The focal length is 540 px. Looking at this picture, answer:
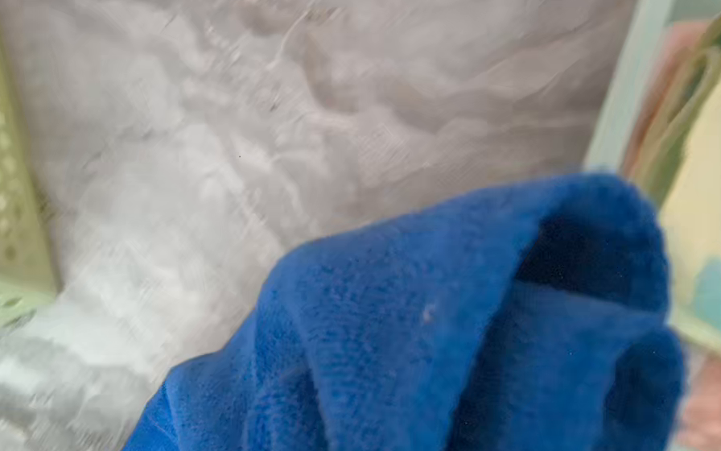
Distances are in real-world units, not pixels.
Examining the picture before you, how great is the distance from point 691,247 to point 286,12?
9.81 inches

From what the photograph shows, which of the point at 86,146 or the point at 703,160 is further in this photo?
the point at 86,146

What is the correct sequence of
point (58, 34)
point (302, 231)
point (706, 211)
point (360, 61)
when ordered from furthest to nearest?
point (58, 34) → point (360, 61) → point (302, 231) → point (706, 211)

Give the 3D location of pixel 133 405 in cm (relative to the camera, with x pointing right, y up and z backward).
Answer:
(-12.3, -9.2, -28.1)

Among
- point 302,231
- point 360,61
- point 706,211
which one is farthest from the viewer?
point 360,61

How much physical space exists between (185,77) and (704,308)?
0.963ft

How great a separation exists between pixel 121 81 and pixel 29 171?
0.075m

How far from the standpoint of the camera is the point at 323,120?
1.038 feet

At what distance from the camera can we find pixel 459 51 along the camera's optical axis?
318mm

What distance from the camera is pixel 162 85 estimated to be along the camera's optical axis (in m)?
0.337

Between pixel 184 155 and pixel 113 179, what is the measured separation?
0.044 m

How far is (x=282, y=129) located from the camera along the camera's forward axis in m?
0.318

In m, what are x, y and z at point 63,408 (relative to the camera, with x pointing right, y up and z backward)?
(-0.164, -0.095, -0.285)

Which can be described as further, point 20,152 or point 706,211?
point 20,152

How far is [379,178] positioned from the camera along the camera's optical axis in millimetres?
302

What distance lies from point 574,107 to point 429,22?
0.093m

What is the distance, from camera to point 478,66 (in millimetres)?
314

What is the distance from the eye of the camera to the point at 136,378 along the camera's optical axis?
28.5 centimetres

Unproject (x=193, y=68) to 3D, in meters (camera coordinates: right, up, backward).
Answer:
(-0.101, 0.086, -0.337)

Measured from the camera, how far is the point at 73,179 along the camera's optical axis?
0.326 metres

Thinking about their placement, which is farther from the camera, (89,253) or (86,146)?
(86,146)

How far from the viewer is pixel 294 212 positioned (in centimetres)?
30.2

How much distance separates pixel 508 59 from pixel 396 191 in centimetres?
9.3
